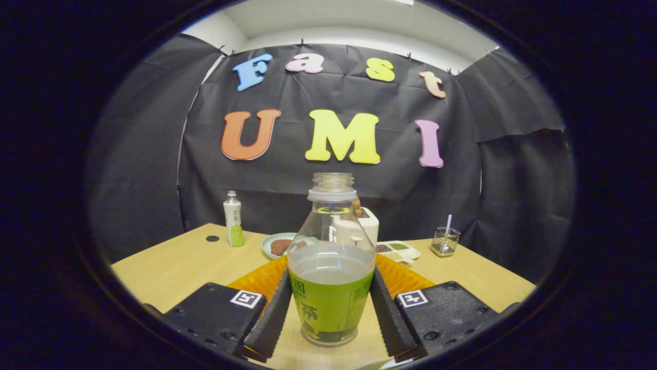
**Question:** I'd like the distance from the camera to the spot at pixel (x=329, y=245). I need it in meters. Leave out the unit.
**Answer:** 0.095

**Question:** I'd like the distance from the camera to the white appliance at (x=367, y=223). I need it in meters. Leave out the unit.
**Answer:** 0.404

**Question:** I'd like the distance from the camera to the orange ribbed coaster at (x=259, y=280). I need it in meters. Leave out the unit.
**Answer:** 0.087

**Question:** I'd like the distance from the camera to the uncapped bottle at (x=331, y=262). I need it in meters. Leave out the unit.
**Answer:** 0.089

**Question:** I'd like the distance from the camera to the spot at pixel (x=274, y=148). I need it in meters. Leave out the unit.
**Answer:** 0.705

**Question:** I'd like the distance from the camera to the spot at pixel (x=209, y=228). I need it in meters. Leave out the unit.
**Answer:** 0.574

